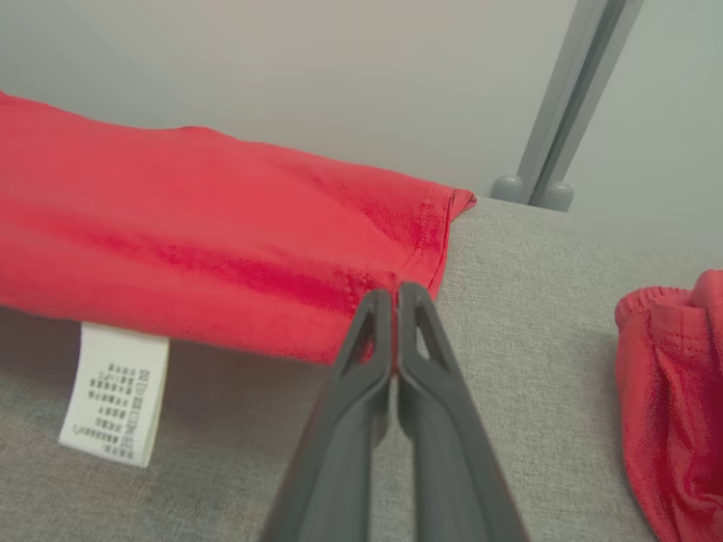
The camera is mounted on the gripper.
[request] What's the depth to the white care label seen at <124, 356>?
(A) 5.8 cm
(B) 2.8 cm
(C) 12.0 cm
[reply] C
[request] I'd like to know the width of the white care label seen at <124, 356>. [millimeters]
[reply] 22 mm
